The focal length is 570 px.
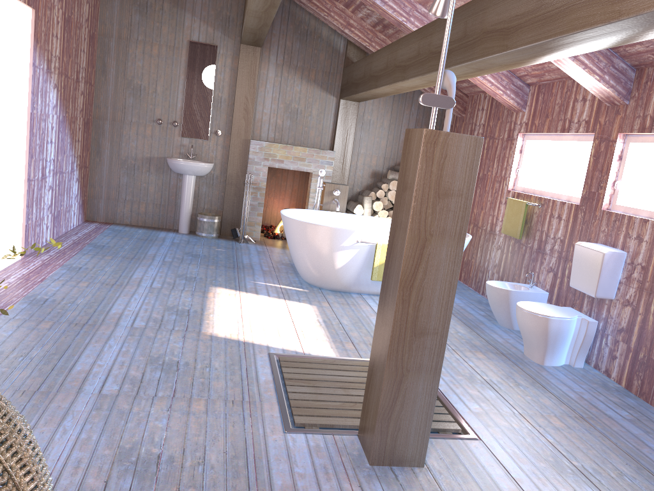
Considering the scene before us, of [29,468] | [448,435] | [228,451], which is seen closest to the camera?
[29,468]

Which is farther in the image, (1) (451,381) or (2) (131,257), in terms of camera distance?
(2) (131,257)

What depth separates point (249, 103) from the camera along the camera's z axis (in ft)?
23.9

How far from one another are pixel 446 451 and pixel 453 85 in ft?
5.64

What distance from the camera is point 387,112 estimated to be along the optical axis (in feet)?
25.3

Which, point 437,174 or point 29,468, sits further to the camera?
point 437,174

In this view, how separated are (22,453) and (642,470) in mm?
2785

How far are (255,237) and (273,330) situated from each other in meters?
3.54

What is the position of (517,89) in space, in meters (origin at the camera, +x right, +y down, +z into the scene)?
(1.89, -1.55, 5.62)

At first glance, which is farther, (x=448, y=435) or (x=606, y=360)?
(x=606, y=360)

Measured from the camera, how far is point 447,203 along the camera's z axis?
233 cm

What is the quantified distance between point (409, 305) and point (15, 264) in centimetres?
391

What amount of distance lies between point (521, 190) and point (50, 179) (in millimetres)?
4736

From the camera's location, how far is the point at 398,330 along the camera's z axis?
7.90 feet

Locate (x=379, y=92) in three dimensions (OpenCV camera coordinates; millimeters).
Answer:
(553, -1606, 5946)

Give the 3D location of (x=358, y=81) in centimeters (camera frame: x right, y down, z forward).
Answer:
(36, -188, 651)

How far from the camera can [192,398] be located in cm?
290

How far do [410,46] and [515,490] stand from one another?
3.54 meters

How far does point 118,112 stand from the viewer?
23.4 feet

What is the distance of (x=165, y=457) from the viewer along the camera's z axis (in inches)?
92.9

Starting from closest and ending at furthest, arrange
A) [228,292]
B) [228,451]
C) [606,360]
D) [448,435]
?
[228,451] → [448,435] → [606,360] → [228,292]

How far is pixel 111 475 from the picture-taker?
2.19 meters

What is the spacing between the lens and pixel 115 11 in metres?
6.90
